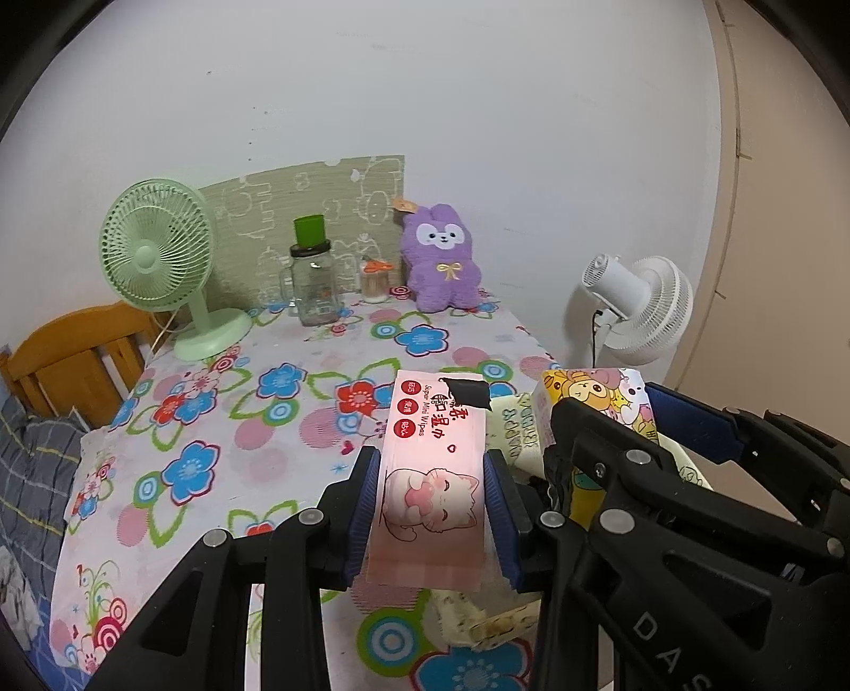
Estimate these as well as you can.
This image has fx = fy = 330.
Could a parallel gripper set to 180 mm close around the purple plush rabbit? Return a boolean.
True
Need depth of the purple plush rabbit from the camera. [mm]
549 mm.
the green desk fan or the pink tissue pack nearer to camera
The pink tissue pack.
